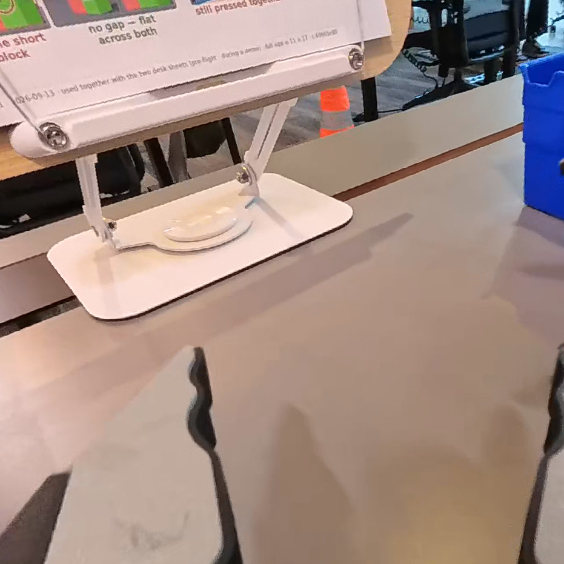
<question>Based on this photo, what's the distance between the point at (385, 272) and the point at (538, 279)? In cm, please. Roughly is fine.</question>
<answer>about 11cm</answer>
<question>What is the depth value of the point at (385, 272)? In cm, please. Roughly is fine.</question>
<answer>about 36cm</answer>
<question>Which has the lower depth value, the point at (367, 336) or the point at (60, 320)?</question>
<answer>the point at (367, 336)</answer>
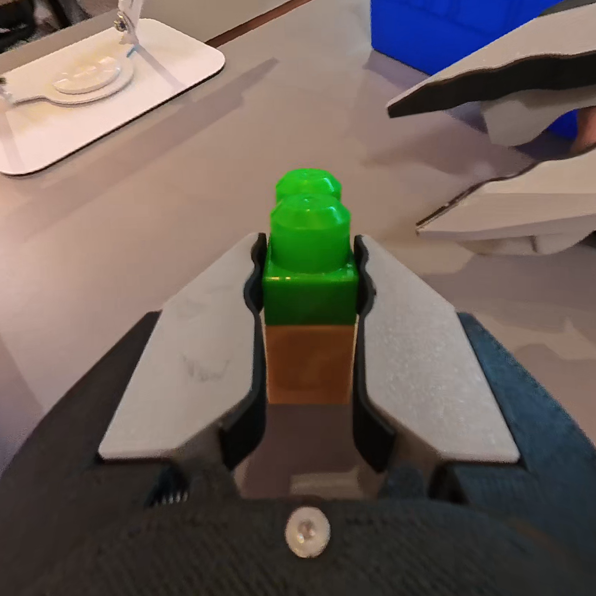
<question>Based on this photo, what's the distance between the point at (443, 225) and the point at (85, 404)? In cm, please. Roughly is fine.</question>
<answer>about 12cm</answer>
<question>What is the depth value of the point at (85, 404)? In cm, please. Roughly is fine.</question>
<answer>about 7cm</answer>
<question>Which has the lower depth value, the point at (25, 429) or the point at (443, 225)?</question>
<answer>the point at (443, 225)</answer>
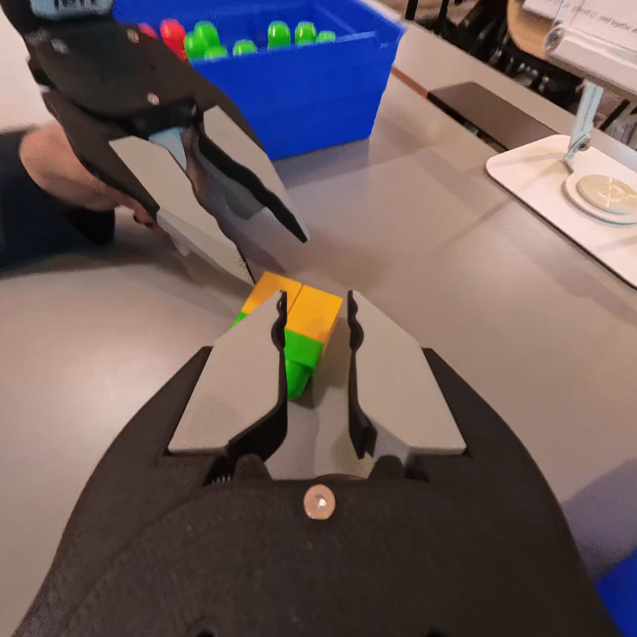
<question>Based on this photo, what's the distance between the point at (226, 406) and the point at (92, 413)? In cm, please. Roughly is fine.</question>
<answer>about 17cm</answer>
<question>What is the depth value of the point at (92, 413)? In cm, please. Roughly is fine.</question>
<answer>about 18cm</answer>
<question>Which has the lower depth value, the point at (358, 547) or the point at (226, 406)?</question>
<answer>the point at (358, 547)</answer>
